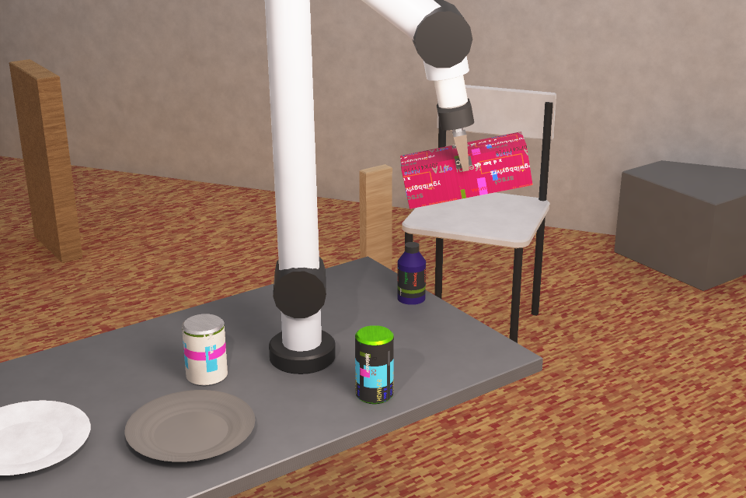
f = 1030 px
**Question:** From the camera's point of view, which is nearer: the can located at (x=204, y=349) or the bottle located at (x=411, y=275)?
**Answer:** The can

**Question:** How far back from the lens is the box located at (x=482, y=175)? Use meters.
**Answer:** 1.75 metres

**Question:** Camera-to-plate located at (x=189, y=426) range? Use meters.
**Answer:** 1.70 metres

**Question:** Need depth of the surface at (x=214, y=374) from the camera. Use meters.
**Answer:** 1.82 metres

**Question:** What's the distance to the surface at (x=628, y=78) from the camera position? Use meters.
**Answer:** 4.29 metres

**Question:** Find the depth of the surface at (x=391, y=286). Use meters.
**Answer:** 2.20 metres

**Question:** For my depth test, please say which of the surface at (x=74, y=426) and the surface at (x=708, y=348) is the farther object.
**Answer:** The surface at (x=708, y=348)

